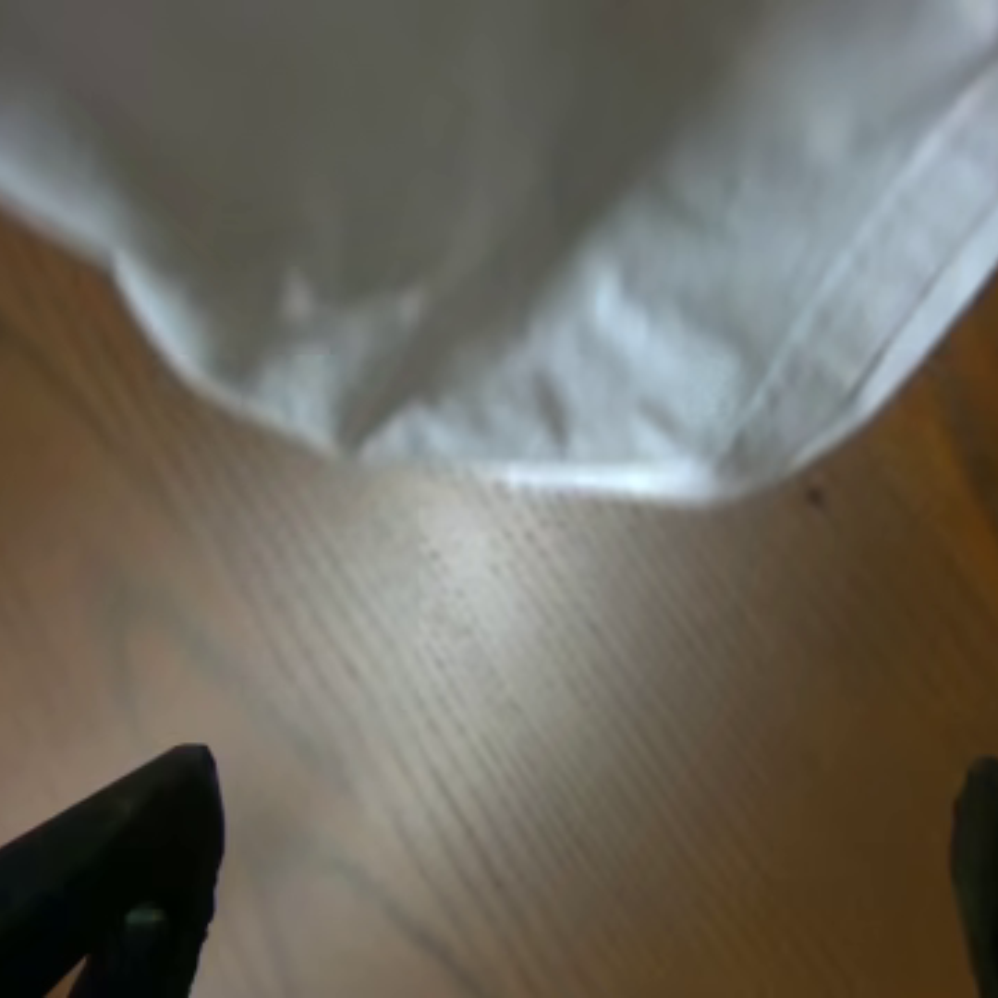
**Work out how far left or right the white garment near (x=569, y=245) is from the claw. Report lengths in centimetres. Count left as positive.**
0.5

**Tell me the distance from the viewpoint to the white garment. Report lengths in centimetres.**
21.7

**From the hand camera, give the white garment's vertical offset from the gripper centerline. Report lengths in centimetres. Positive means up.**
3.6

